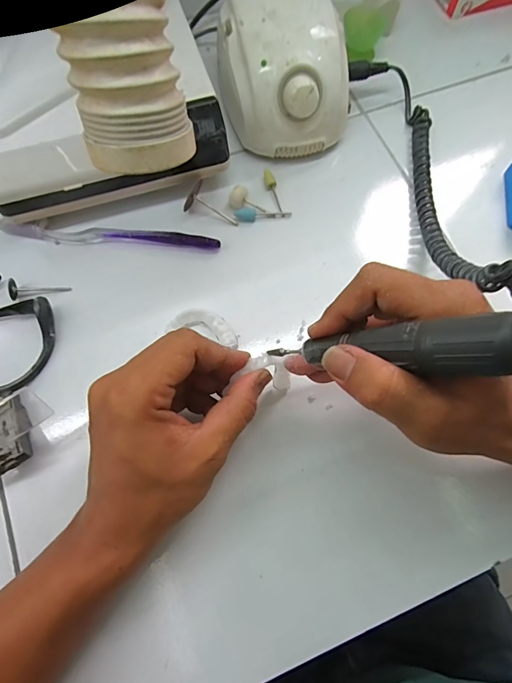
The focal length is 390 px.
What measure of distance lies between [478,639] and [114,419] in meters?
0.486

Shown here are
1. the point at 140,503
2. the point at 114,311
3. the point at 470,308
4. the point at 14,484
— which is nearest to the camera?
the point at 470,308

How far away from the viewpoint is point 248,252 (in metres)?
0.340

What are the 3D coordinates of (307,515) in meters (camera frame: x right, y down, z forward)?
(0.037, 0.124, 0.266)

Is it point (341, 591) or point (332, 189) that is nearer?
point (341, 591)

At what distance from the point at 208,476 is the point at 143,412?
0.183 feet

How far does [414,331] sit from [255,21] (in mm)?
303

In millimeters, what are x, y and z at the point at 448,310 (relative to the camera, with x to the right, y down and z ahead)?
(93, -15, 186)

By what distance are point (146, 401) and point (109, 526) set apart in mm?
74

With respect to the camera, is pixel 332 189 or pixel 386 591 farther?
pixel 332 189

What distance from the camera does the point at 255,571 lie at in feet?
0.827

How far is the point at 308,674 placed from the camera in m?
0.405

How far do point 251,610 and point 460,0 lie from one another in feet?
2.028

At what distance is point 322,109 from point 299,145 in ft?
0.108

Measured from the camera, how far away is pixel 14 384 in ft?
0.954

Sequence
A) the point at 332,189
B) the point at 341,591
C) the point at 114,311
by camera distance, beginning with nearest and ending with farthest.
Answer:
the point at 341,591 < the point at 114,311 < the point at 332,189

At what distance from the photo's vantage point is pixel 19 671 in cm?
19.0

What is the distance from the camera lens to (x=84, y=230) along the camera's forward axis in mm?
344

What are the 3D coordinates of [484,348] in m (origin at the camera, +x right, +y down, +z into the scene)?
(0.094, 0.003, 0.156)

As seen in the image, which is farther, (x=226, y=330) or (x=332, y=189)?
(x=332, y=189)

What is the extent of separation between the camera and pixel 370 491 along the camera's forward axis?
26.8 cm

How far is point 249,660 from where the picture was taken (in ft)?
0.756

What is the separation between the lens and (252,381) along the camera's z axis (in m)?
0.246
